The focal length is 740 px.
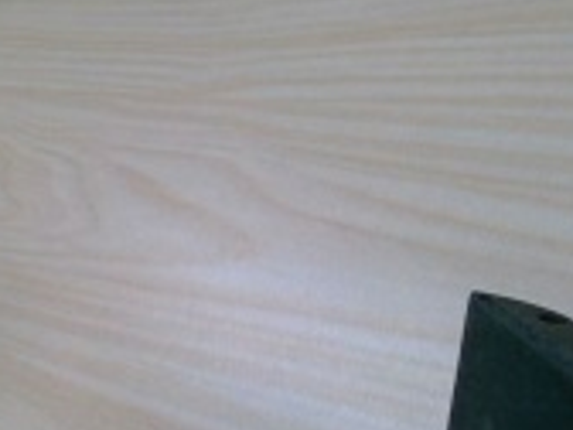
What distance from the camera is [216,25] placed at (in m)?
0.271

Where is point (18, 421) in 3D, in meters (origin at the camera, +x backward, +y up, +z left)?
(-0.185, -0.055, 0.071)

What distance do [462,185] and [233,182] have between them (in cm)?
6.2

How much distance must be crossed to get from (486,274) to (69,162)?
0.145 meters

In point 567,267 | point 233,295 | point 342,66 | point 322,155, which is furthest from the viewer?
point 342,66

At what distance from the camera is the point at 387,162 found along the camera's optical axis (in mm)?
203

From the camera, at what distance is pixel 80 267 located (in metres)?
0.215

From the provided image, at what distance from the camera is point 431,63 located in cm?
22.1

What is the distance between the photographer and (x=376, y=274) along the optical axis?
0.592 ft

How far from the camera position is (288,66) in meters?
0.242

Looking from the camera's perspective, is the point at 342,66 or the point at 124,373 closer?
the point at 124,373

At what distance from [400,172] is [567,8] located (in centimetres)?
6.4

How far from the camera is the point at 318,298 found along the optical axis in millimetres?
181

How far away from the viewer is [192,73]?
0.848 ft

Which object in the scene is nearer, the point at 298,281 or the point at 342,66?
the point at 298,281

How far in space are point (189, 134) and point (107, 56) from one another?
0.072m

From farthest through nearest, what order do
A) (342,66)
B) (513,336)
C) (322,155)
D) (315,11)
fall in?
(315,11), (342,66), (322,155), (513,336)

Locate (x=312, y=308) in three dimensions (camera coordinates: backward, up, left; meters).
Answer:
(-0.180, -0.022, -0.006)

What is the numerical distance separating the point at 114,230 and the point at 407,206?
0.086 metres

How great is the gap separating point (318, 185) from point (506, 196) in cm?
4.6

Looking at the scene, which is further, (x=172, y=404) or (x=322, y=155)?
(x=322, y=155)

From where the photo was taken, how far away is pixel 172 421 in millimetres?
171

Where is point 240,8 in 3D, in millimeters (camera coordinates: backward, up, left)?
(-273, 73, 17)
